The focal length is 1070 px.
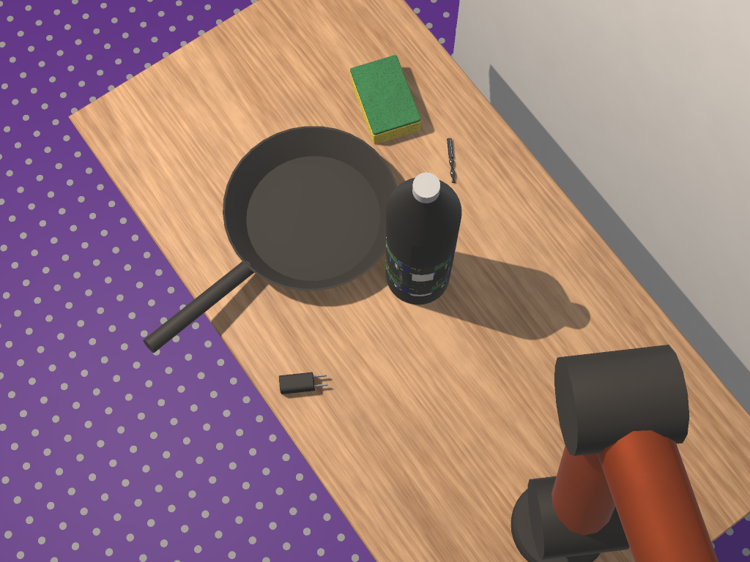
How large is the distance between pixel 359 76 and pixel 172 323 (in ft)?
1.447

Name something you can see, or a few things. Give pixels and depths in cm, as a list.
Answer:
- sponge (385, 99): 150.5 cm

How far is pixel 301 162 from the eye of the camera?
4.964 ft

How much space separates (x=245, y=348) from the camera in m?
1.435

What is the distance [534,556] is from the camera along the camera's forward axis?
4.316 ft

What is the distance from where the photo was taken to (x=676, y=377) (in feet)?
3.027

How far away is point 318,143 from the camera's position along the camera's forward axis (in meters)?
1.502

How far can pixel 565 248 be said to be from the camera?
1.475 meters

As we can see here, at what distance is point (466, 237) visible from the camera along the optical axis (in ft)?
4.859

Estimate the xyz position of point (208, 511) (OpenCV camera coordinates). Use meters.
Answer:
(-0.346, 0.479, 2.227)

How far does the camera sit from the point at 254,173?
1.492 metres

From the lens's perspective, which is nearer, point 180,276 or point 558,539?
point 558,539

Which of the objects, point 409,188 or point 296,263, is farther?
point 296,263

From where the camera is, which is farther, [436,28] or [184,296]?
[436,28]

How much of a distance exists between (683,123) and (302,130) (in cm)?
57.6

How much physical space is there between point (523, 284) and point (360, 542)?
0.946 m

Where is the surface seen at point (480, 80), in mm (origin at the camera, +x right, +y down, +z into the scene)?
(216, -412, 2204)

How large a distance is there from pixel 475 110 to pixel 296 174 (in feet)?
0.900
